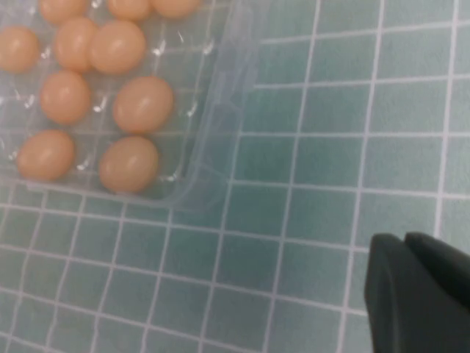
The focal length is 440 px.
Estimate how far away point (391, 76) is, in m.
0.306
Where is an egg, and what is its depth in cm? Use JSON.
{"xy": [129, 163], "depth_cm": 33.7}
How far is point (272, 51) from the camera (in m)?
0.355
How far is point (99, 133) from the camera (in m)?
0.408
